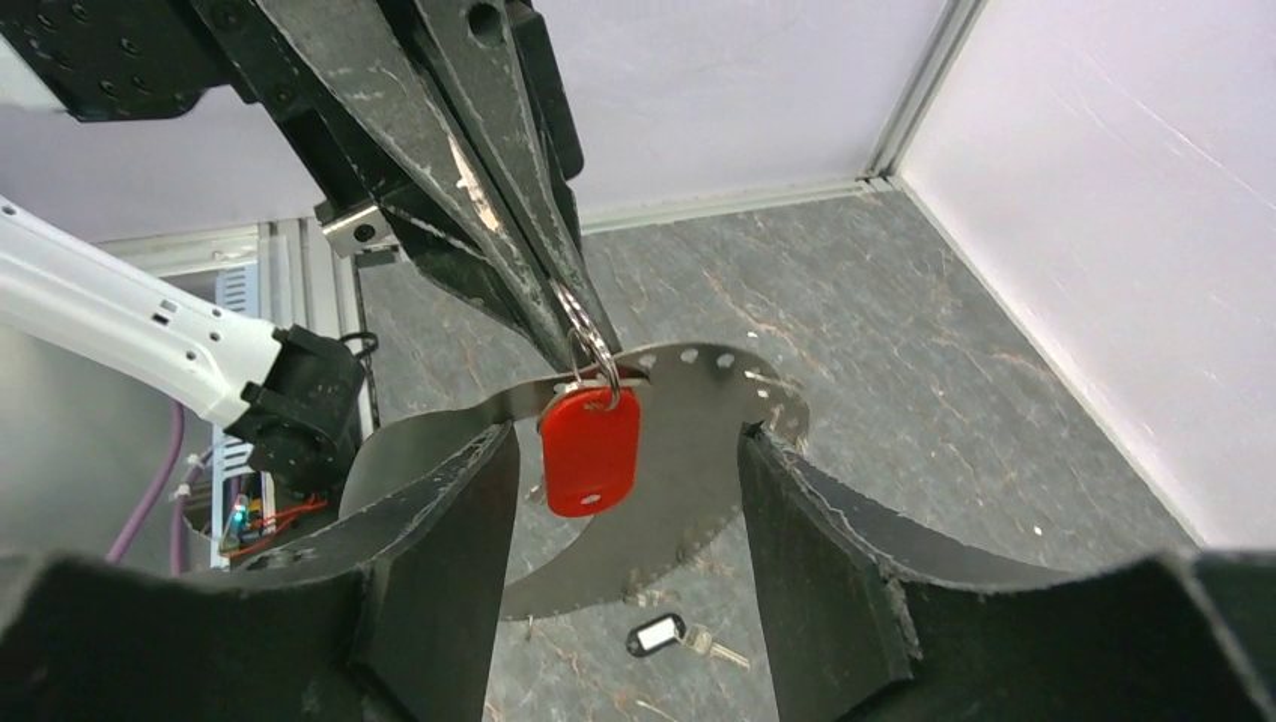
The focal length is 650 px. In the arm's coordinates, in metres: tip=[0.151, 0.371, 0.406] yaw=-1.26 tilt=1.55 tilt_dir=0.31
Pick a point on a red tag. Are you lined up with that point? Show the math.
Red tag: pixel (587, 432)
Spot straight below the gripper: (627, 436)
Offset right in the picture ≈ -0.010 m
Offset up in the picture ≈ -0.005 m
Picture right, in the arm's axes = (cos(yaw), sin(yaw)) = (cos(-1.26), sin(-1.26)) = (0.306, -0.952)
Picture up, in the arm's axes = (-sin(yaw), cos(yaw)) = (0.952, 0.306)
Move = offset right * picture right + offset up * picture up = -0.010 * (0.306, -0.952) + (-0.005) * (0.952, 0.306) = (-0.008, 0.008) m
Target = tip + move = (0.151, 0.371) + (-0.008, 0.008) = (0.143, 0.379) m
Distance to move = sqrt((-0.008)^2 + 0.008^2) = 0.011 m
Lined up (within 0.02 m)? 0.011 < 0.02, so yes
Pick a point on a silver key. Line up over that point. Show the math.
Silver key: pixel (697, 640)
Spot straight below the gripper: (627, 436)
Offset right in the picture ≈ 0.100 m
Offset up in the picture ≈ 0.059 m (measured in the arm's xy plane; from this camera angle, the point appears below the landing spot)
Picture right, in the arm's axes = (cos(yaw), sin(yaw)) = (cos(-1.26), sin(-1.26)) = (0.306, -0.952)
Picture up, in the arm's axes = (-sin(yaw), cos(yaw)) = (0.952, 0.306)
Move = offset right * picture right + offset up * picture up = 0.100 * (0.306, -0.952) + 0.059 * (0.952, 0.306) = (0.087, -0.077) m
Target = tip + move = (0.151, 0.371) + (0.087, -0.077) = (0.238, 0.294) m
Distance to move = sqrt(0.087^2 + (-0.077)^2) = 0.116 m
Lined up to begin with (within 0.02 m)? 0.116 >= 0.02, so no
